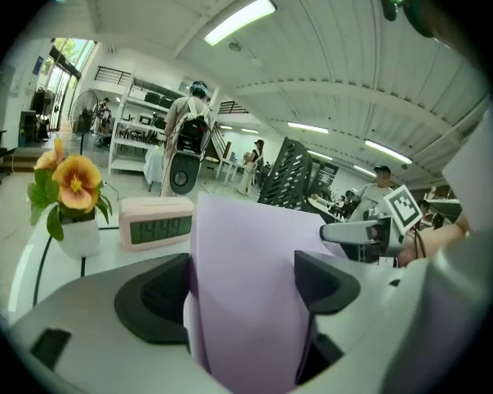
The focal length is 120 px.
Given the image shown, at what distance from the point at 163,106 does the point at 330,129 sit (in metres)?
4.425

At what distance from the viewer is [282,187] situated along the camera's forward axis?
1.311 ft

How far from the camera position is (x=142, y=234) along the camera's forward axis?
15.7 cm

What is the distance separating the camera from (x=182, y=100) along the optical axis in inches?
38.17

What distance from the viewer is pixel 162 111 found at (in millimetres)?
1862

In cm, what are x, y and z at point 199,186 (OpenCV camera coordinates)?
(-114.2, -25.9, 286.6)

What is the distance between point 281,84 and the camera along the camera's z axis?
2030 millimetres

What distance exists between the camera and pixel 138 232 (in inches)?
5.92

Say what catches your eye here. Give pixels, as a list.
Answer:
- folder (246, 301)

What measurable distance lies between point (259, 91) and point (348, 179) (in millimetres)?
5328

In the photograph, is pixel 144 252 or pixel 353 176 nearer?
pixel 144 252

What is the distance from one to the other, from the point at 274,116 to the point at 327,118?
75.20 inches

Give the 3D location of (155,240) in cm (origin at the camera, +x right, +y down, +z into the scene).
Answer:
(-15.7, 7.6, 17.7)

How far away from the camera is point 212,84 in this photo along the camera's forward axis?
2529 millimetres

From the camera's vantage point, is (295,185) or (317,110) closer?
(295,185)

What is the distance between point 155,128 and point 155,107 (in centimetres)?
41.1

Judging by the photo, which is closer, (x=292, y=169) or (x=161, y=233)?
(x=161, y=233)

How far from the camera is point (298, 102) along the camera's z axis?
8.372ft
